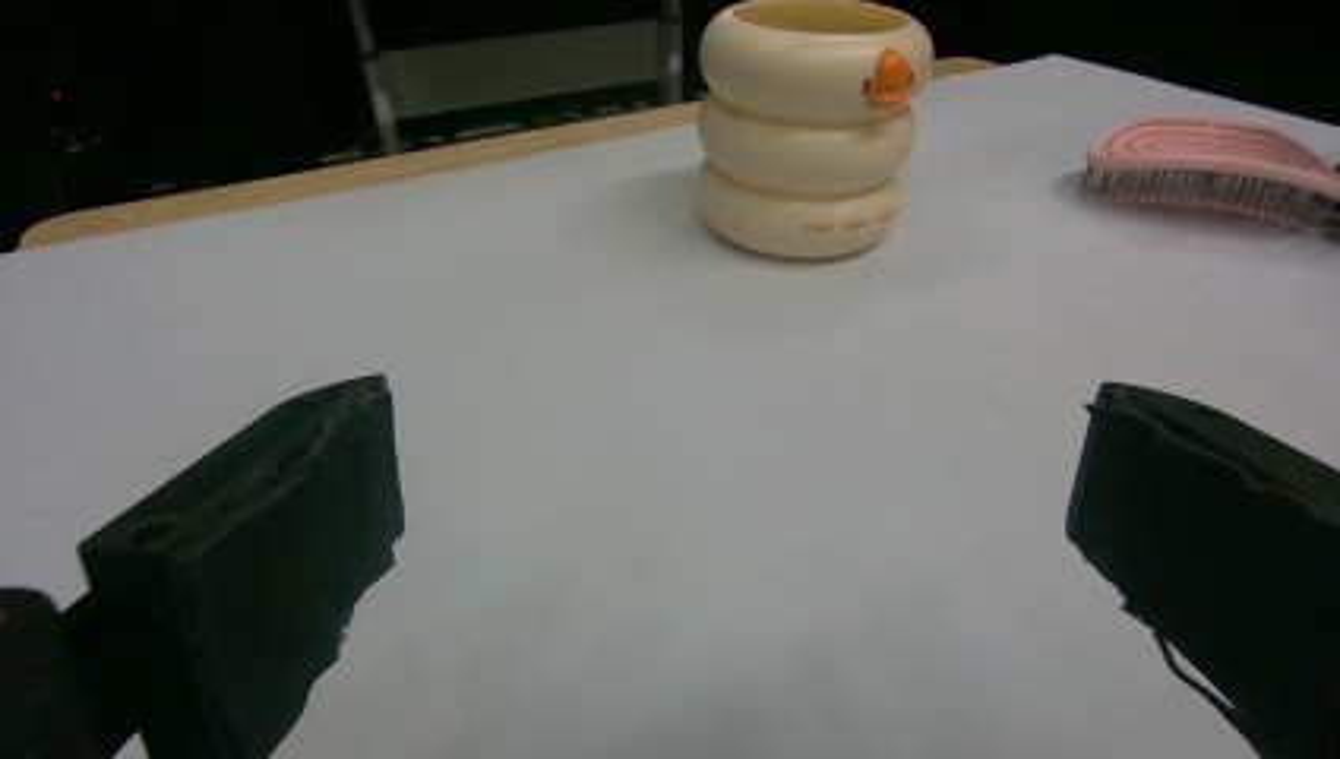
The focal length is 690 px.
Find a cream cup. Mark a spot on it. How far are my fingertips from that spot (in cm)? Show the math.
Where the fingertips would meet: at (732, 419), depth ≈ 11.2 cm
Cream cup: at (807, 128), depth ≈ 28.7 cm
Ahead = object depth - fingertip depth = 28.7 - 11.2 = 17.5 cm
Right of the fingertips ≈ 4.8 cm
Down from the fingertips ≈ -11.2 cm
Total distance = √(ahead² + right² + down²) = √(17.5² + 4.8² + (-11.2)²) = 21.3 cm
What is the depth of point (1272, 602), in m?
0.06
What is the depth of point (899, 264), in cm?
32.7
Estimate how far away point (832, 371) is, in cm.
26.2
